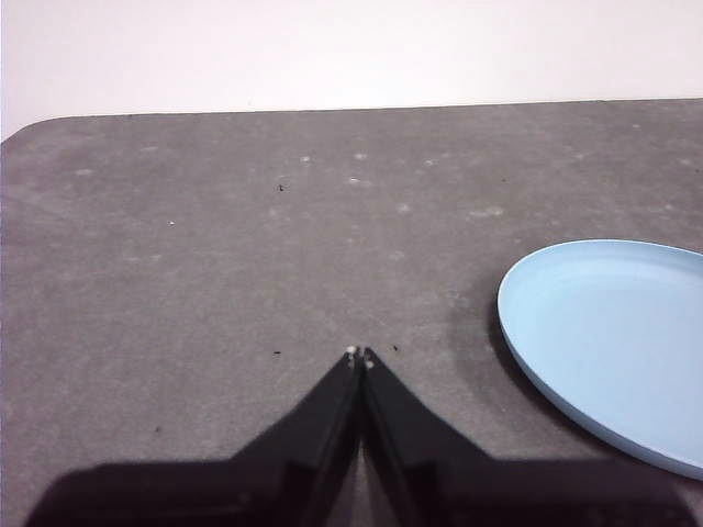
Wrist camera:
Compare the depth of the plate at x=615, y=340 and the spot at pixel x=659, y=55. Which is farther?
The spot at pixel x=659, y=55
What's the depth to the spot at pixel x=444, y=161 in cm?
56.0 cm
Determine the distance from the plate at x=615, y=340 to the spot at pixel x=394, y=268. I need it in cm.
15.4 cm
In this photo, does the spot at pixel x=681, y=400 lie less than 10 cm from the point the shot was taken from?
No
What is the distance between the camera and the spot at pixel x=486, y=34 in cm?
69.6 cm
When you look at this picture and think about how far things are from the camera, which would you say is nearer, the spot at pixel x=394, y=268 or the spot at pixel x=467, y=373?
The spot at pixel x=467, y=373
